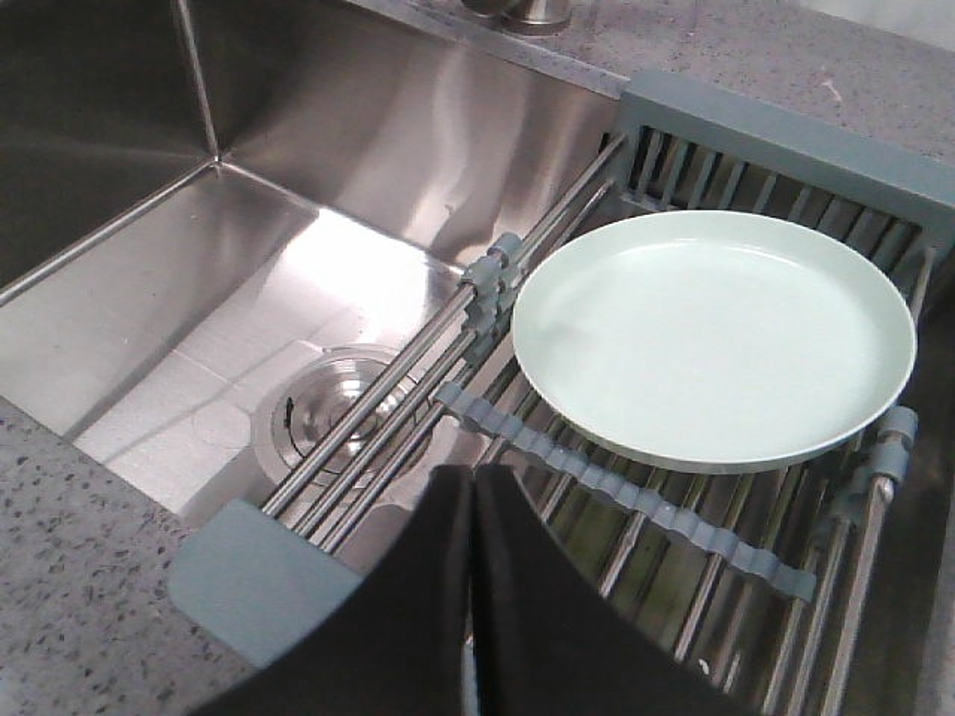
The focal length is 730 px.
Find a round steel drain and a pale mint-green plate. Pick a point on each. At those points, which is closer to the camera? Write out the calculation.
Round steel drain: at (321, 410), depth ~ 48.7 cm
Pale mint-green plate: at (715, 333), depth ~ 35.6 cm
Compare the depths: 35.6 < 48.7
Closer to the camera: pale mint-green plate
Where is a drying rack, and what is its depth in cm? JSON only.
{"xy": [776, 126], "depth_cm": 38.3}
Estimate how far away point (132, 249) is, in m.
0.578
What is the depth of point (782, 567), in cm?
27.8
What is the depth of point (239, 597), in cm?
19.9
